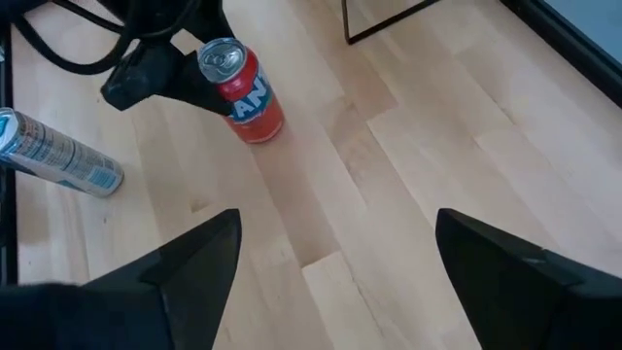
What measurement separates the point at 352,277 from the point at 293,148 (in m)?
0.165

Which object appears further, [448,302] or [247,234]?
[247,234]

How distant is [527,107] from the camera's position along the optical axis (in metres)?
0.356

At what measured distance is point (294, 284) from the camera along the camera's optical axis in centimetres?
32.9

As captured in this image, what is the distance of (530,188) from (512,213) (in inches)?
1.34

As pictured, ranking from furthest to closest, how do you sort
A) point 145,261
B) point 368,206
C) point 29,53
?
point 29,53
point 368,206
point 145,261

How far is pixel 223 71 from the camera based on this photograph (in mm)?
292

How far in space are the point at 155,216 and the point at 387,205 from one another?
27.6 cm

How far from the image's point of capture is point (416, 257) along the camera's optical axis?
31.8 centimetres

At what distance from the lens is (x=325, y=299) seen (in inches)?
12.53

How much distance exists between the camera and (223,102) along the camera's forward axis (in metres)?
0.305

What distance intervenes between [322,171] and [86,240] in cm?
30.5

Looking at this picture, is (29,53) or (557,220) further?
(29,53)

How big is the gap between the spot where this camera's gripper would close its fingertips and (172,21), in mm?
236

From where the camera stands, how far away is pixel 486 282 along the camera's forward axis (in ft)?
0.269

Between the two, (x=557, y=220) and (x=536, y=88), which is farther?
(x=536, y=88)

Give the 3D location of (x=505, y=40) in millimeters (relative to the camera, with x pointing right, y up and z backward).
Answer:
(246, 168, -393)

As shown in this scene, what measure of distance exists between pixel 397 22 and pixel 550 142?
24.2 centimetres

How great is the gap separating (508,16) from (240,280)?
46.5 cm

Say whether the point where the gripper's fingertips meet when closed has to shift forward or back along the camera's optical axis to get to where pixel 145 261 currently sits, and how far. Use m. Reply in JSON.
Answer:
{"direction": "back", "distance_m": 0.040}

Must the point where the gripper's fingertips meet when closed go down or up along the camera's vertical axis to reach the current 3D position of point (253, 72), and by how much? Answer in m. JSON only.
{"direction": "up", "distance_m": 0.116}

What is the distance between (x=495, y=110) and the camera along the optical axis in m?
0.361

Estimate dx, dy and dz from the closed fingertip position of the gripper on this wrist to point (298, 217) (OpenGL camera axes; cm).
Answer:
(-2.2, -2.9, -24.6)

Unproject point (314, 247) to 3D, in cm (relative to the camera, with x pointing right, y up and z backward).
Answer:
(0.5, -7.8, -34.0)

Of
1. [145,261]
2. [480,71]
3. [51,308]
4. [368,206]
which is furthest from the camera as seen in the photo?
[480,71]

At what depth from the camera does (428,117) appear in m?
0.373

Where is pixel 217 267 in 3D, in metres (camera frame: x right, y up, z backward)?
(-0.024, -0.025, -0.083)
